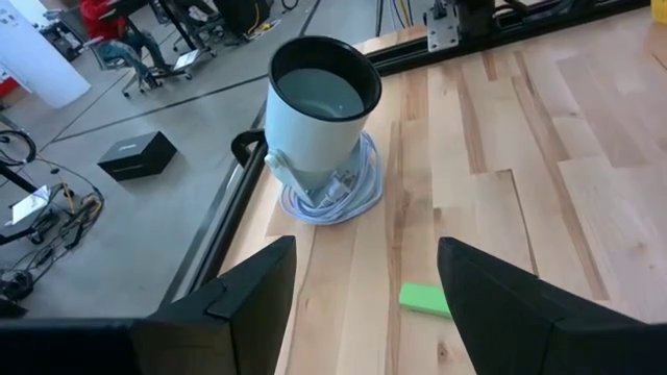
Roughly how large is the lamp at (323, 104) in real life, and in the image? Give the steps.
Real size ≈ 20.9 cm
Edge pixels: (323, 36), (323, 223)
Size in pixels = 223 − 36 = 187 px
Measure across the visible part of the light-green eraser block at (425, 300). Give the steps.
Real size ≈ 2.5 cm
Edge pixels: (423, 312), (429, 285)
Size in pixels = √((429 − 423)² + (312 − 285)²) = 28 px
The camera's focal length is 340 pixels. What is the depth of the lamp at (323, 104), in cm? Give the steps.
Depth = focal length × real size / size in pixels = 340 × 20.9 / 187 = 38.0 cm
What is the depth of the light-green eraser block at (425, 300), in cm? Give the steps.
Depth = focal length × real size / size in pixels = 340 × 2.5 / 28 = 30.4 cm
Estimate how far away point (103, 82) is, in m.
5.029
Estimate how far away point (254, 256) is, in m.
0.089
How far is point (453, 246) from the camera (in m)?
0.096
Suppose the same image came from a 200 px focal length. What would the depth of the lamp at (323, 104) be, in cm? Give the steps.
Depth = focal length × real size / size in pixels = 200 × 20.9 / 187 = 22.4 cm
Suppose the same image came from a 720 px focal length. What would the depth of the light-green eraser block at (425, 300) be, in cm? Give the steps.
Depth = focal length × real size / size in pixels = 720 × 2.5 / 28 = 64.3 cm
